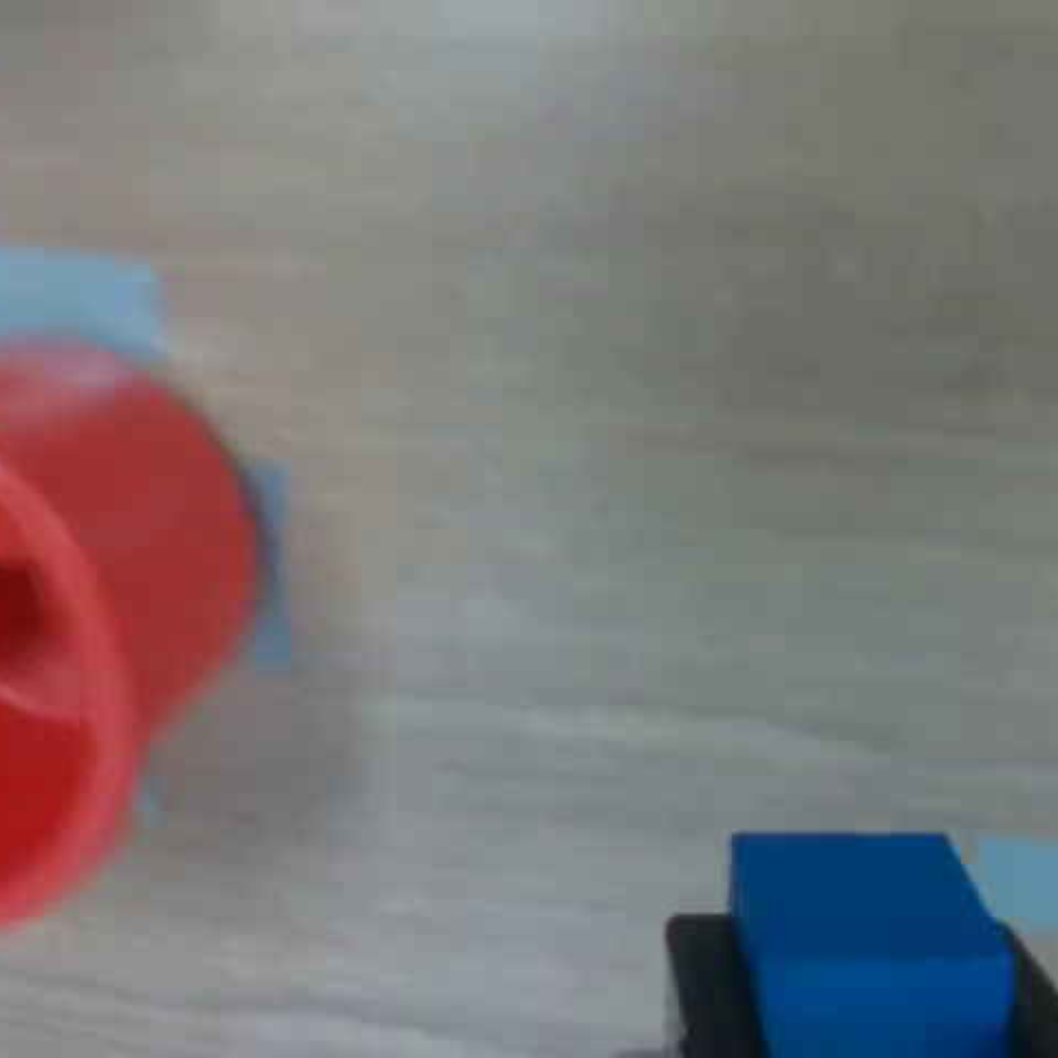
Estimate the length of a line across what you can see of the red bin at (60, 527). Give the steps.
Real span ≈ 10.1 cm
Opposite edges: (62, 344), (62, 893)
Span in the image = 893 − 344 = 549 px
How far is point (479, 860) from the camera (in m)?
0.286
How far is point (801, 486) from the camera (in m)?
0.250
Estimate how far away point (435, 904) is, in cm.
29.2
